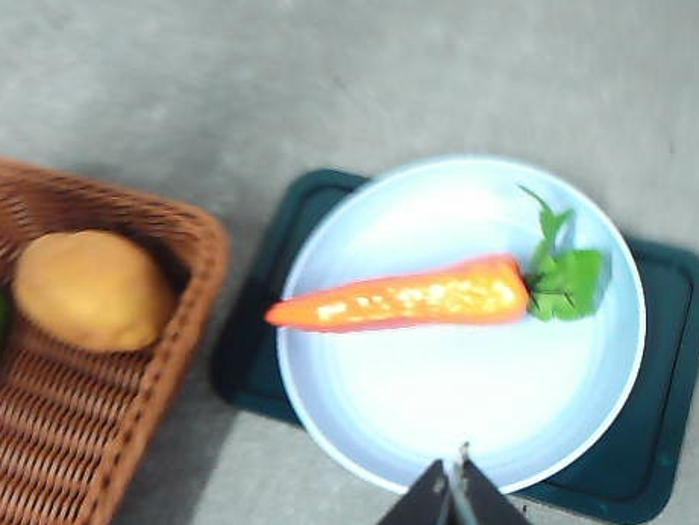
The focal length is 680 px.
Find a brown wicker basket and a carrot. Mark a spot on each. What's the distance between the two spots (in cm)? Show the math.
Brown wicker basket: pixel (50, 454), depth ≈ 38.1 cm
Carrot: pixel (481, 290), depth ≈ 35.9 cm
Difference in the image plane ≈ 25.4 cm
Depth difference = 38.1 - 35.9 = 2.2 cm
Straight-line distance = sqrt(difference in the image plane^2 + depth difference^2) = sqrt(25.4^2 + 2.2^2) = 25.5 cm
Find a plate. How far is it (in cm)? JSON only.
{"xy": [528, 389], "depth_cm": 37.8}
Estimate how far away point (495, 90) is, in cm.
46.0
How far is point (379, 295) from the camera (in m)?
0.36
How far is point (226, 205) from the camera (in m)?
0.45
